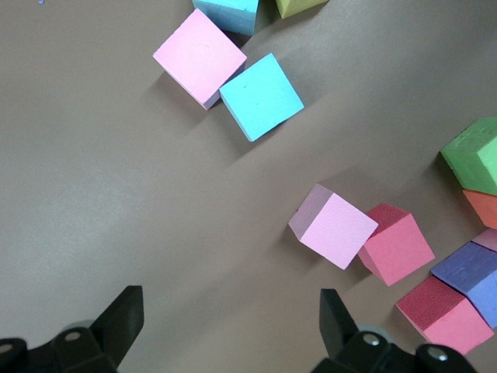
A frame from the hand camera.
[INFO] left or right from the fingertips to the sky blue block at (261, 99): right
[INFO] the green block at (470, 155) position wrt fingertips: right by 9.5 in, up by 3.4 in, forward by 6.3 in
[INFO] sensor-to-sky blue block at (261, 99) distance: 11.1 in
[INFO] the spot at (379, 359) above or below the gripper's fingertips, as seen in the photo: below
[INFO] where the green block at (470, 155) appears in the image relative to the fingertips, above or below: above
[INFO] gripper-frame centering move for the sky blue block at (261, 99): right by 0.8 in, up by 5.4 in
